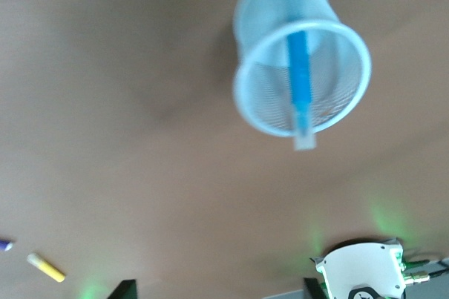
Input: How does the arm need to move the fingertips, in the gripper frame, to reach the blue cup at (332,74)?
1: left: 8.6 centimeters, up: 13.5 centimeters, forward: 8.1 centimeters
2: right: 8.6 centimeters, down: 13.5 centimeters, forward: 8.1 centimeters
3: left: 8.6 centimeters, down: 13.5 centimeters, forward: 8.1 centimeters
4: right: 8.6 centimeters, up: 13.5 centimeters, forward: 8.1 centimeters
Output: 4: right: 8.6 centimeters, up: 13.5 centimeters, forward: 8.1 centimeters
